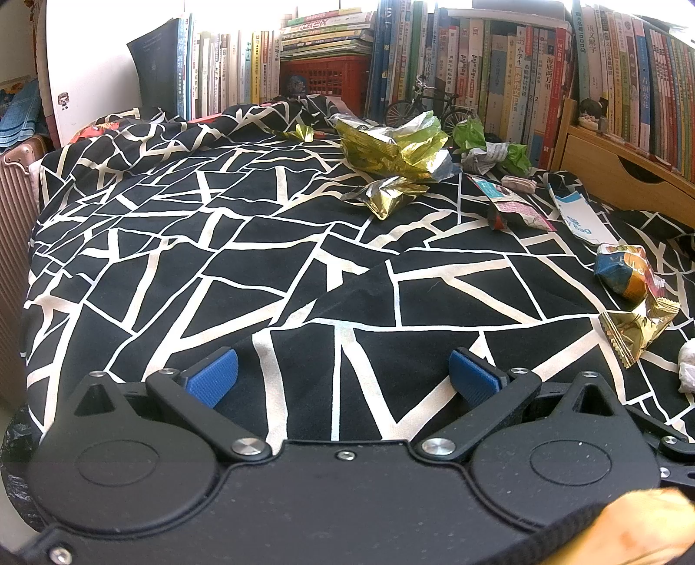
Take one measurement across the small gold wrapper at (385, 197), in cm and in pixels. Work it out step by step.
Physical size ≈ 2.9 cm
Edges: (378, 180), (392, 212)
Apparent size = √((392 - 378)² + (212 - 180)²) = 35 px
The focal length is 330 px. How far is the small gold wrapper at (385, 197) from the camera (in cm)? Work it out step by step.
Depth = focal length · physical size / apparent size = 330 · 2.9 / 35 = 27.3 cm
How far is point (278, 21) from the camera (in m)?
0.70
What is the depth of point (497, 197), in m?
0.26
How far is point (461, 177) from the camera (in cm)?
34.7
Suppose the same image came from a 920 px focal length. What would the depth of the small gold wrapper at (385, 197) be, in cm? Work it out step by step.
Depth = focal length · physical size / apparent size = 920 · 2.9 / 35 = 76.2 cm
